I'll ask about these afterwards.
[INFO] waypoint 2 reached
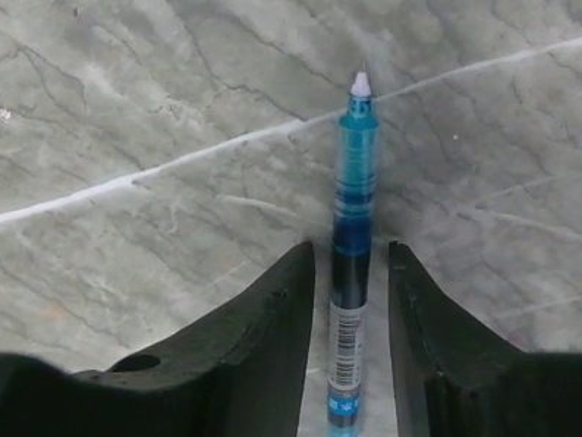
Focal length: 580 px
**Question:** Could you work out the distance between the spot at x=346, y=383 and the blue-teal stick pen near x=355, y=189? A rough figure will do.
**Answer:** 6cm

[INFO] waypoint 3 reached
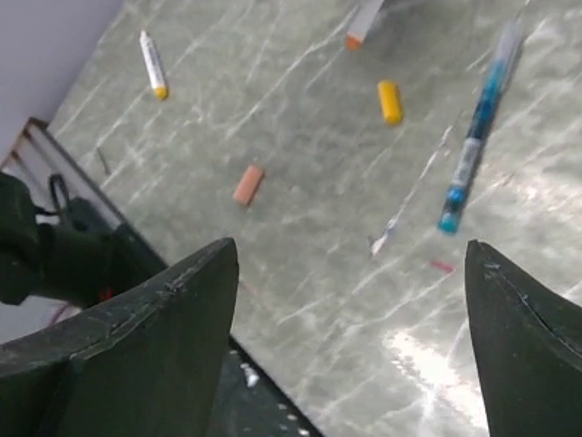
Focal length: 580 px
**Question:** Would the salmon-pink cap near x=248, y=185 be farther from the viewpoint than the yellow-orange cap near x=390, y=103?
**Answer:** yes

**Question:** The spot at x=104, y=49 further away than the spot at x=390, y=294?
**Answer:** yes

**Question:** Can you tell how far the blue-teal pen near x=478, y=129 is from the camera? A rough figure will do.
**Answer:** 35cm

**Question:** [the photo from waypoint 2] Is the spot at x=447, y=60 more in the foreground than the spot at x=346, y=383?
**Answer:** yes

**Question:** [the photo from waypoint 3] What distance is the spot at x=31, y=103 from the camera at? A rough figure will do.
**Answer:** 75cm

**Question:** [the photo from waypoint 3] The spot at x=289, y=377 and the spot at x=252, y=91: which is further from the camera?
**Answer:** the spot at x=252, y=91

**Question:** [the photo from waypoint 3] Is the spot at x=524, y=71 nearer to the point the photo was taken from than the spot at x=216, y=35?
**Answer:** yes

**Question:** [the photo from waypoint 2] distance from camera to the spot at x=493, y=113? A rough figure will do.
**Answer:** 13cm

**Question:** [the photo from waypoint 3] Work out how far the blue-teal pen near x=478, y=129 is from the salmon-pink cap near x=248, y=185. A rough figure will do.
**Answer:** 19cm

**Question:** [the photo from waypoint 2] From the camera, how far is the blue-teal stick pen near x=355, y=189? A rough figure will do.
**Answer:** 14cm

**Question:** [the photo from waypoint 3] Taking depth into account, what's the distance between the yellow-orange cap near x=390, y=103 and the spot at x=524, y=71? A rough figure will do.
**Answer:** 9cm

